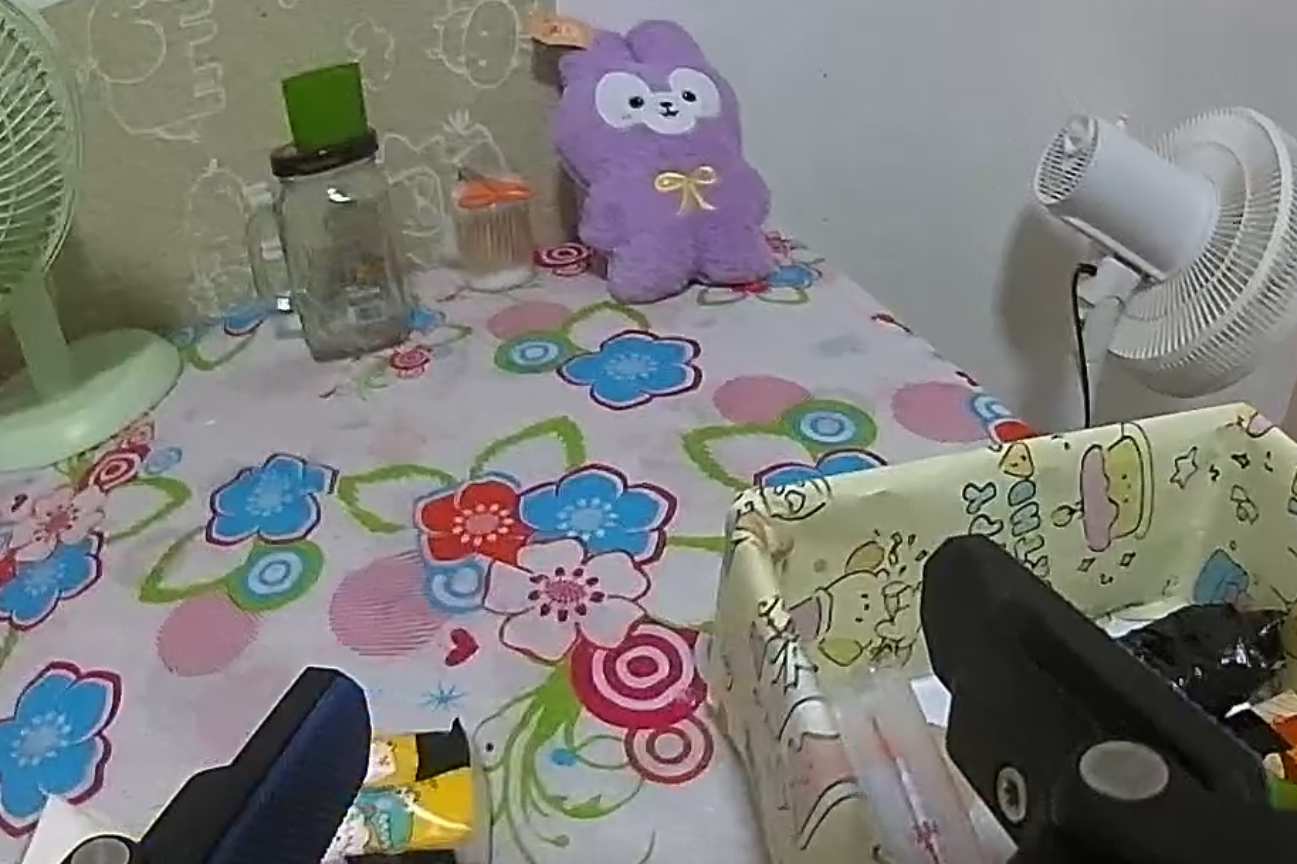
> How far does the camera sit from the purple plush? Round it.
58cm
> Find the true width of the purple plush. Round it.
12cm
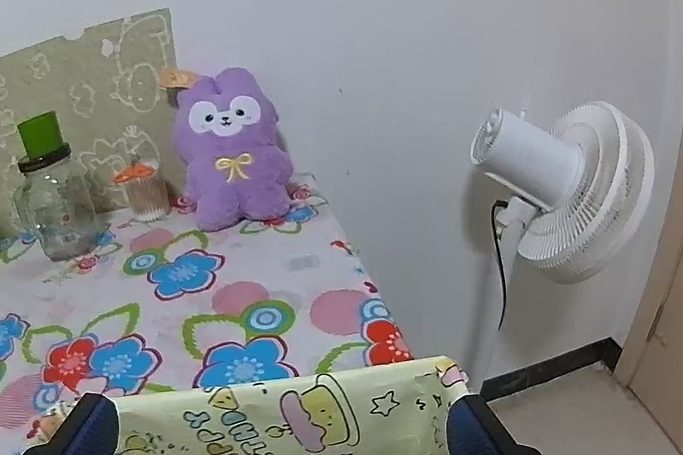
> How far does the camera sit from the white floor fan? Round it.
52cm
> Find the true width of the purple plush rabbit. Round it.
12cm
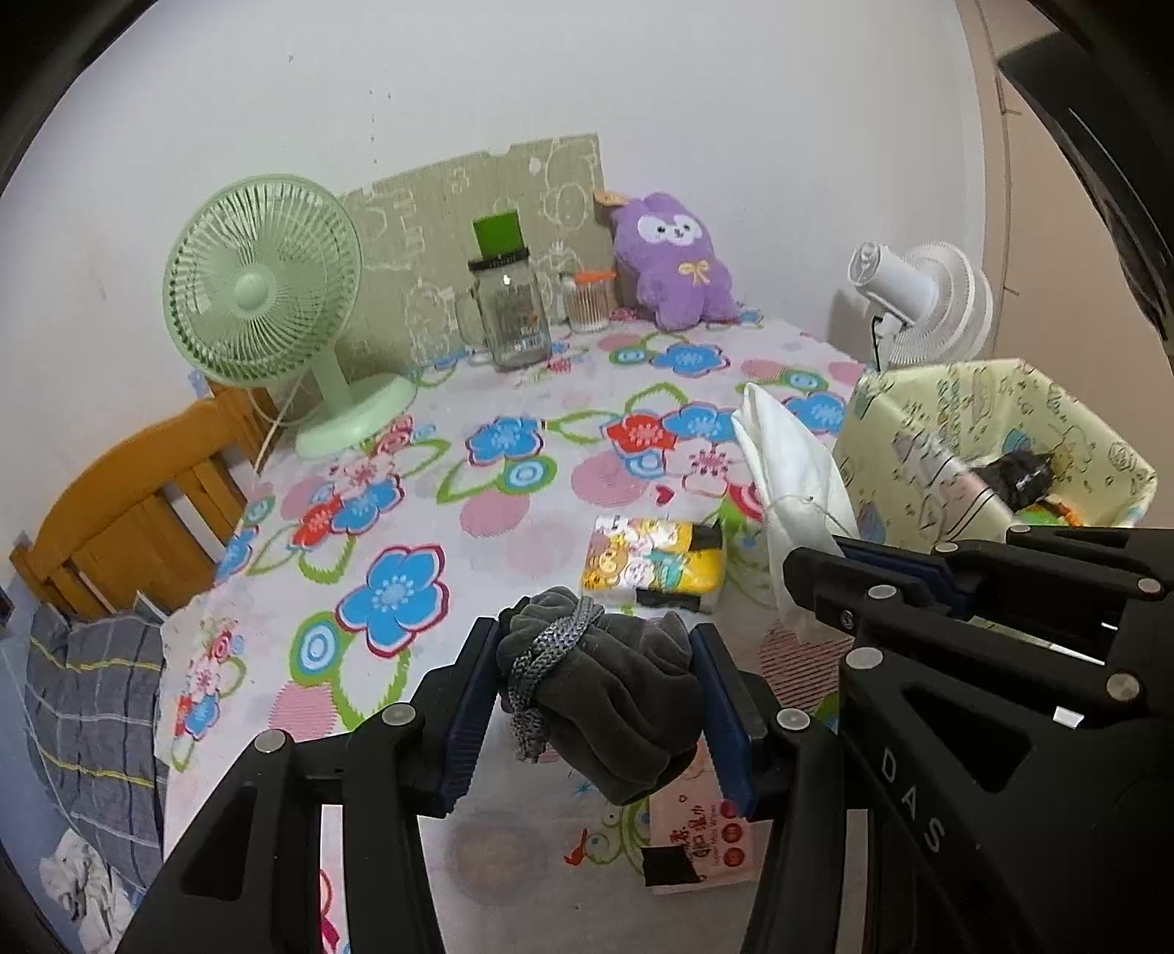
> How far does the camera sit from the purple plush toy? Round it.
50cm
